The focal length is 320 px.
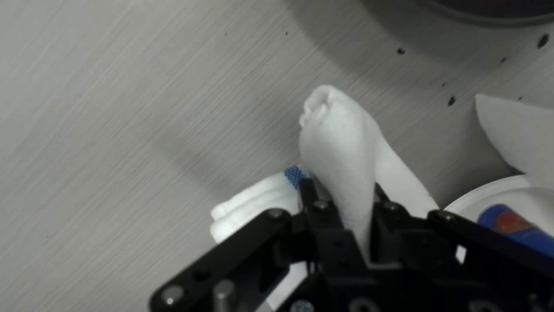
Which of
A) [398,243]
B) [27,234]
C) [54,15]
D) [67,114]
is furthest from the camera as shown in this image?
[27,234]

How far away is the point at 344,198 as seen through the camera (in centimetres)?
13.9

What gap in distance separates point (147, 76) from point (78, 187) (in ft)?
0.438

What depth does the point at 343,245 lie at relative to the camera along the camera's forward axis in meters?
0.098

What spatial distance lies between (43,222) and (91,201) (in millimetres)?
56

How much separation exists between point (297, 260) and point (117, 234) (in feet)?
0.907

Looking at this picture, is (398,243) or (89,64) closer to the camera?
(398,243)

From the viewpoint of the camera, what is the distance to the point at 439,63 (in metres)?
0.272

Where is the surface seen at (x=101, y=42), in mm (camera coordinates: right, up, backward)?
(-142, 92, -257)

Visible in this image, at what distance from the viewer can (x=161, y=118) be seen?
11.26 inches

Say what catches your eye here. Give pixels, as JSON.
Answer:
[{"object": "pan", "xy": [502, 8]}]

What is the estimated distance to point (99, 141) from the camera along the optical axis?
0.953 feet

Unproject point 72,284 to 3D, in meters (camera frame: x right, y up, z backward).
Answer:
(-0.229, -0.142, -0.354)

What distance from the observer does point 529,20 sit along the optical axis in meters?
0.209

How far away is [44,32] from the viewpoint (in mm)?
251

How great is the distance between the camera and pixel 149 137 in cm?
29.3

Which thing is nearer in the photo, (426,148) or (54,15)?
(54,15)

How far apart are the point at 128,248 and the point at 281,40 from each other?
0.865 feet
